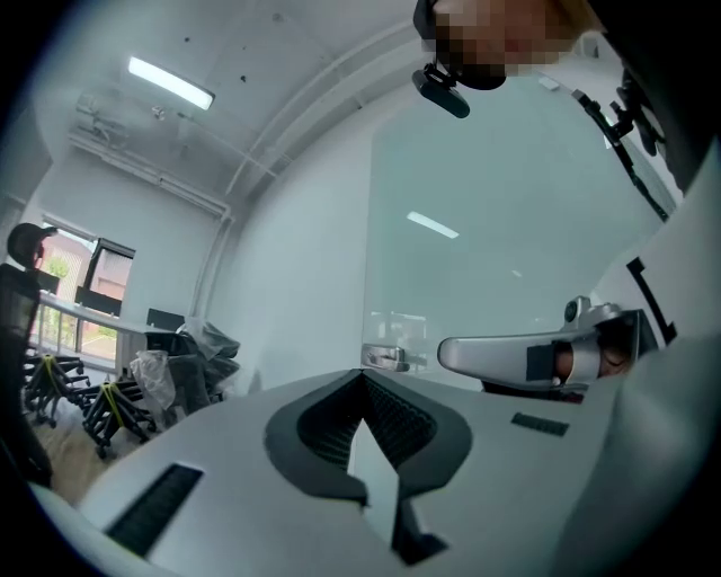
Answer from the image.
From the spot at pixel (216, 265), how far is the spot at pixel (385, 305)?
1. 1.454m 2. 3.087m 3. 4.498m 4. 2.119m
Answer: 2
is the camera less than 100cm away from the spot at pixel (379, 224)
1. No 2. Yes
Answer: 2
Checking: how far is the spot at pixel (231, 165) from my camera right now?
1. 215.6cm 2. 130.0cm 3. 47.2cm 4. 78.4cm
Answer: 1
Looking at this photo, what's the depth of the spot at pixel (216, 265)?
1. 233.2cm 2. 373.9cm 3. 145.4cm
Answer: 1
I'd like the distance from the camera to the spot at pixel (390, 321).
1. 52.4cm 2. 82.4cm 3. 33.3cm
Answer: 1
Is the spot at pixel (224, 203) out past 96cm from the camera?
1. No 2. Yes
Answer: 2
